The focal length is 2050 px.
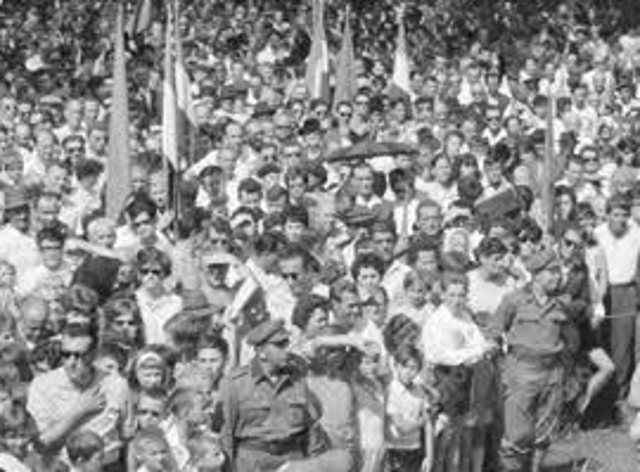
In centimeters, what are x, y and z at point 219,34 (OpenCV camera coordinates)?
(-148, -297, 3051)

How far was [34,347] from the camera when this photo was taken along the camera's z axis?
31.8ft

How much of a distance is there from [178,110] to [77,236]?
2476 millimetres

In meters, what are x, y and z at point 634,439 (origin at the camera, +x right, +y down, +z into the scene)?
(0.66, 0.43, 4.30)

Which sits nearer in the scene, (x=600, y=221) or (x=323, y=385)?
(x=323, y=385)

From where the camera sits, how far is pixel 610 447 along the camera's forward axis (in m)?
12.1

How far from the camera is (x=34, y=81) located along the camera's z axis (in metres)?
24.2

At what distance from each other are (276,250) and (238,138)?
5931 millimetres

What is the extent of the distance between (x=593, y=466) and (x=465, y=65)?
1715cm

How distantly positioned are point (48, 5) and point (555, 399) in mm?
23633

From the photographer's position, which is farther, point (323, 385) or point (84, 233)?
point (84, 233)

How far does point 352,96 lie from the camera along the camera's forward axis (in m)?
20.9

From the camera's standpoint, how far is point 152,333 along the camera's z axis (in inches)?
413

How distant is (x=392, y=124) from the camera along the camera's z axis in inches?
793

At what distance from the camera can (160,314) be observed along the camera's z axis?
1066cm

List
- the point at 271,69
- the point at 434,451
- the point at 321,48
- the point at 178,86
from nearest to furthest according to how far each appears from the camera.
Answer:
1. the point at 434,451
2. the point at 178,86
3. the point at 321,48
4. the point at 271,69

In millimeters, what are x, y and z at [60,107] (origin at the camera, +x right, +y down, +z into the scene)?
(-2523, -1247, 20269)

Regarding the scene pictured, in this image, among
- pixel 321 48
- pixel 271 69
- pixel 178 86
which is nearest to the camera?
pixel 178 86

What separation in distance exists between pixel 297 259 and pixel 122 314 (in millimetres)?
1683

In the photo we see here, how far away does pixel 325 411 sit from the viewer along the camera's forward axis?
9294 millimetres

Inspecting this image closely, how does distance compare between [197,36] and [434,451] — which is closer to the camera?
[434,451]

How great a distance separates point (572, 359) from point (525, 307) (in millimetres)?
708

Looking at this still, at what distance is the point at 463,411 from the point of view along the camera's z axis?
10.9 meters
